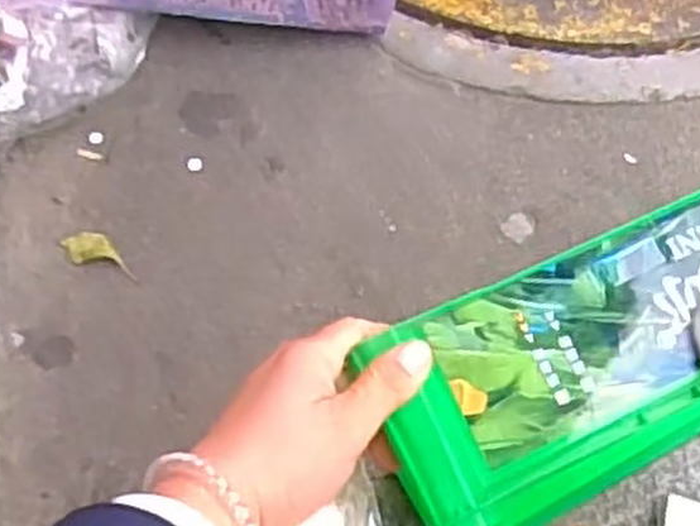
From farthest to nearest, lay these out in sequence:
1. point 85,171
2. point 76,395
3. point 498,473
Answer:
point 85,171, point 76,395, point 498,473

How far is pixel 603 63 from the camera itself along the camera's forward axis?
0.815m

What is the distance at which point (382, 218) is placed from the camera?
78.7 cm

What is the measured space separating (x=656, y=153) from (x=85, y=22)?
46.3cm

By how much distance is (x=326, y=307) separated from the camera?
76.0 centimetres

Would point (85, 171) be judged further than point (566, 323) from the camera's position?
Yes

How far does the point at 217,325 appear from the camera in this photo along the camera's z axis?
0.769 m

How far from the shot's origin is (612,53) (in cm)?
81.9

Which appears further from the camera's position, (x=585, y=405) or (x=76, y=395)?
(x=76, y=395)

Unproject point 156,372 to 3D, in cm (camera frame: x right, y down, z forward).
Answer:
(-14.1, 8.1, 76.0)

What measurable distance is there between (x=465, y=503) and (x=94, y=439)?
0.394 metres

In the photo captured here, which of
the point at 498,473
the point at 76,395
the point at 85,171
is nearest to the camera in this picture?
the point at 498,473

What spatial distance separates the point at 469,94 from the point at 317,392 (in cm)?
46.4

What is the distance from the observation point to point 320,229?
0.787 m

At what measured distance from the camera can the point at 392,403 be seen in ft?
1.387

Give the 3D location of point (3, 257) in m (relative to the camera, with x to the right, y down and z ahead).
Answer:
(-0.263, -0.005, 0.805)

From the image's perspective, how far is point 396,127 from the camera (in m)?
0.818

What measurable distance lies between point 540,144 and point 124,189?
341mm

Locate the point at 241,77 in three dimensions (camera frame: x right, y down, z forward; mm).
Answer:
(-89, -159, 850)

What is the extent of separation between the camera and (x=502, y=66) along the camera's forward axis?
82.4cm

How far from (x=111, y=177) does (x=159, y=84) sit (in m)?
0.092

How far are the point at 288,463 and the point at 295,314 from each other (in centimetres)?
36.4

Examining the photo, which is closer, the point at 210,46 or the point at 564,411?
the point at 564,411
